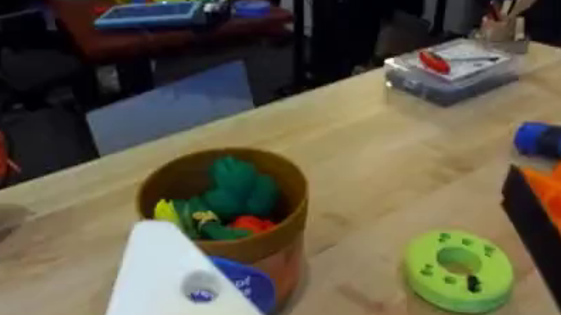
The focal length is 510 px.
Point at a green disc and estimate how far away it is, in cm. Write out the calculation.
Pixel: (459, 274)
Edge pixels: (404, 271), (512, 271)
Size in pixels = 512 - 404 = 108 px
True size ≈ 8.7 cm
Depth = focal length * true size / size in pixels = 510 * 8.7 / 108 = 41.1 cm
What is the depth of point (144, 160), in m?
0.658
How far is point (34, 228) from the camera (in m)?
0.541
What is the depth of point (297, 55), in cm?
302.9
